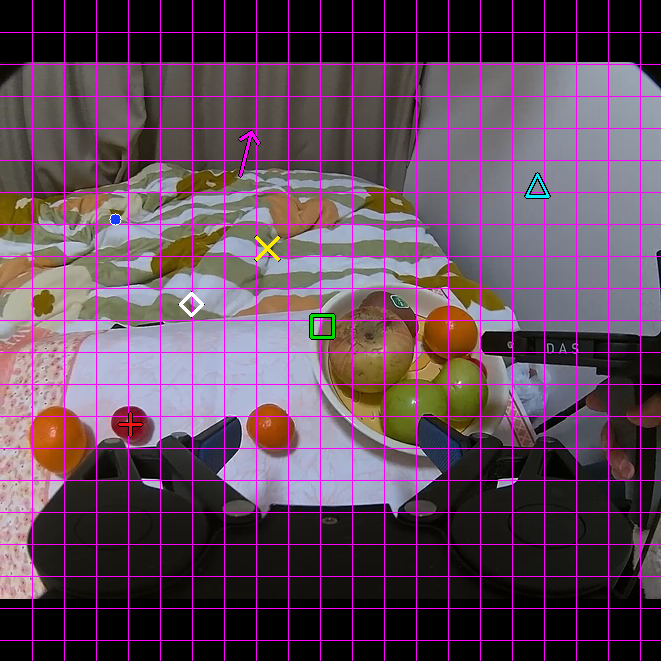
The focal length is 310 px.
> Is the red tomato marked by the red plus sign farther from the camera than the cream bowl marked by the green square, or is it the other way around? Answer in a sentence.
That would be the cream bowl.
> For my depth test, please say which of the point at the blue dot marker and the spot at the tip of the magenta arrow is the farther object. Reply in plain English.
The spot at the tip of the magenta arrow, I'd say.
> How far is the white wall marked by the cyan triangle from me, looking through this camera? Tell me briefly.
576mm, roughly.
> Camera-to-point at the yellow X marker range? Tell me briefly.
Looks like 702mm.
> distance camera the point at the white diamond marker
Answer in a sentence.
It's about 520mm away.
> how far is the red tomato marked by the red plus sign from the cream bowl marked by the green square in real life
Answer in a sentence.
The distance is about 189mm.
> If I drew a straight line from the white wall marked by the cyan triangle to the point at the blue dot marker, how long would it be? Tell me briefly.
roughly 1145mm
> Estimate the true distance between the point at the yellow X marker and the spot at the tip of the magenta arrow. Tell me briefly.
About 750mm.
